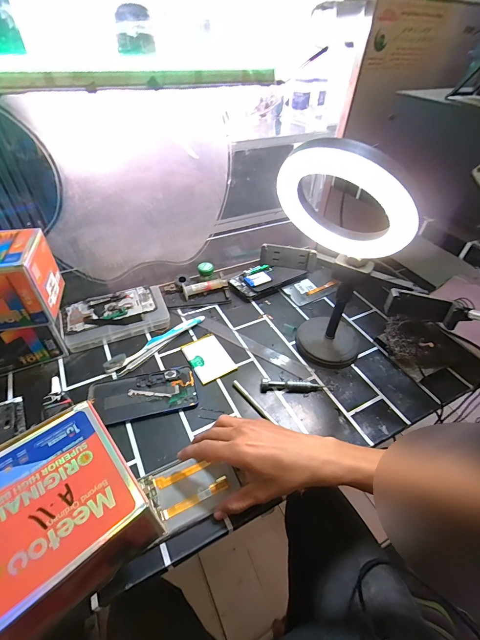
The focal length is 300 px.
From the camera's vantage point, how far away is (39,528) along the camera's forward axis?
180 mm

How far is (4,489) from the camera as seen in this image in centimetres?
19.2

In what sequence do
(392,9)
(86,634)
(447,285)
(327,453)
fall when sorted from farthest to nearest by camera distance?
1. (86,634)
2. (447,285)
3. (392,9)
4. (327,453)

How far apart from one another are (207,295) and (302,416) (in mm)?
296

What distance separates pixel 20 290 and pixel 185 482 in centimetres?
30.7

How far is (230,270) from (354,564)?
0.58 metres

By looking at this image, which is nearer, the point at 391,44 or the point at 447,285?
the point at 391,44

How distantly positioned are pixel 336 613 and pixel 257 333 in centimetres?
43.9

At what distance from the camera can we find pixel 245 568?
918 millimetres

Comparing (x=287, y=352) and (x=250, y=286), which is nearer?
(x=287, y=352)

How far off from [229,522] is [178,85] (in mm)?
551

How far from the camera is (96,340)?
0.51 meters

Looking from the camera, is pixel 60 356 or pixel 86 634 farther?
pixel 86 634

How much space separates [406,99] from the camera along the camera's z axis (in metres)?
0.44

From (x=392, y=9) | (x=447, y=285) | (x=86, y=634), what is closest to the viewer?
(x=392, y=9)

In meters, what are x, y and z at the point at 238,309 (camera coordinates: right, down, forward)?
(-0.002, -0.020, 0.591)

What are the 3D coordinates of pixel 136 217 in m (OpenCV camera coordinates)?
(-0.175, -0.174, 0.513)

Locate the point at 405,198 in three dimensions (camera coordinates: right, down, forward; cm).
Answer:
(14.6, -10.7, 26.8)

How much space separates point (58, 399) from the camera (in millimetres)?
418

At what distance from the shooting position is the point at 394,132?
0.49 metres

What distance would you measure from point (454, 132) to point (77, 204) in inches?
20.89

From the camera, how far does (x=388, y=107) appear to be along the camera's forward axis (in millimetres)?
477

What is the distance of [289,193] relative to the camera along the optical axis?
353mm
